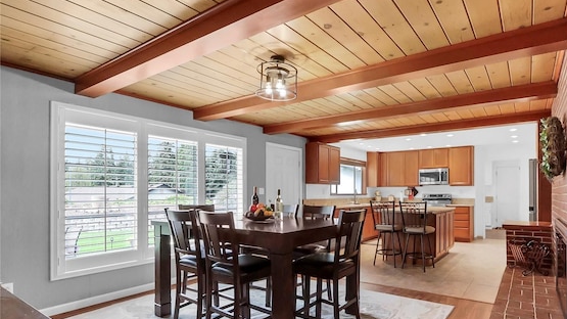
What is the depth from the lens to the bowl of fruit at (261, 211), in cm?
276.6
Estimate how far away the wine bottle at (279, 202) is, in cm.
328.3
